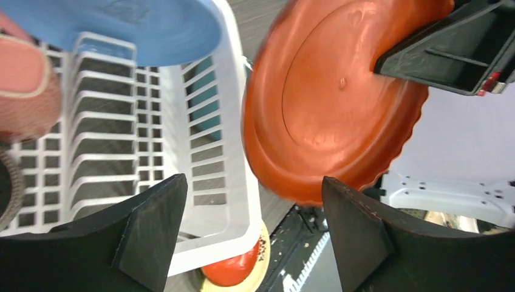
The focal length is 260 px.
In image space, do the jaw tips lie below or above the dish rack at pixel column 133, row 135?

below

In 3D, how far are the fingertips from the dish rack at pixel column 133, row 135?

21.8 centimetres

